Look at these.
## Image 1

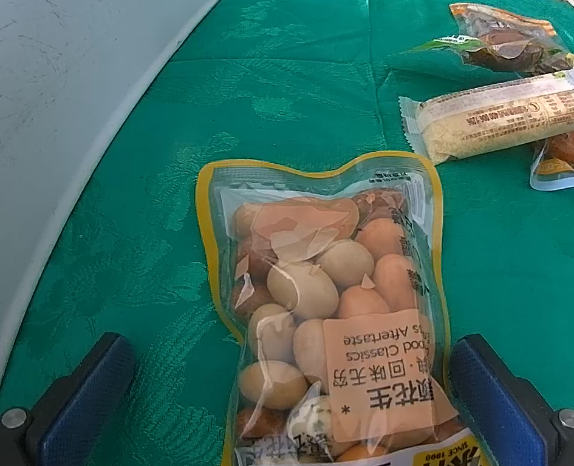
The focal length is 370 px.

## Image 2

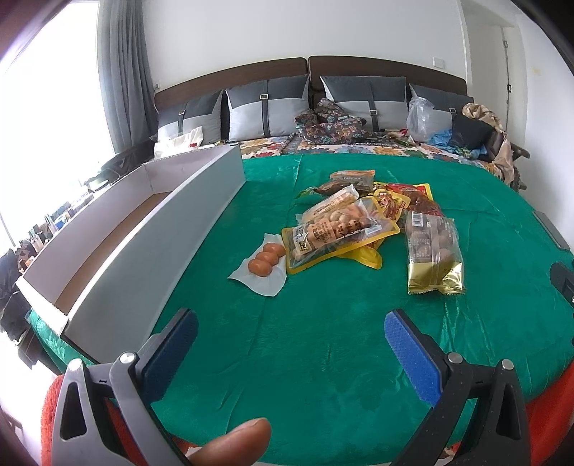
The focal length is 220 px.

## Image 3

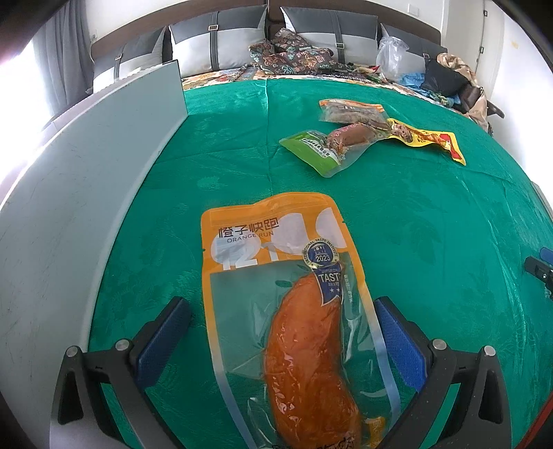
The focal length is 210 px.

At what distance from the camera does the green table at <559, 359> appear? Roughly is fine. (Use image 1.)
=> 4 inches.
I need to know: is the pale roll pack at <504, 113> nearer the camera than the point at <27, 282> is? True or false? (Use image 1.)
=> False.
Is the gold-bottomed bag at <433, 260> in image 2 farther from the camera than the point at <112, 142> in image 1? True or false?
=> True.
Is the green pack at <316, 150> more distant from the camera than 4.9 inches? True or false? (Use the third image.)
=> True.
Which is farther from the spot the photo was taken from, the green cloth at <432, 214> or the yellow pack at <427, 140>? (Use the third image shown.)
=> The yellow pack.
